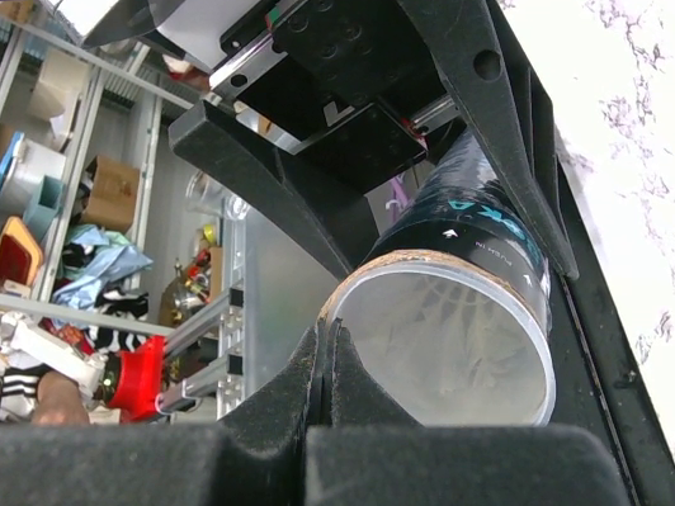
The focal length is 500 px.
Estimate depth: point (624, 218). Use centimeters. about 38.3 cm
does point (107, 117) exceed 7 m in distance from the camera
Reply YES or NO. NO
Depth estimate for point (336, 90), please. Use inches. about 7.2 in
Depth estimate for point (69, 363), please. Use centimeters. about 95.9 cm
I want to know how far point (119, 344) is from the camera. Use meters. about 1.921 m
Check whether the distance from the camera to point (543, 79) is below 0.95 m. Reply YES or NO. YES
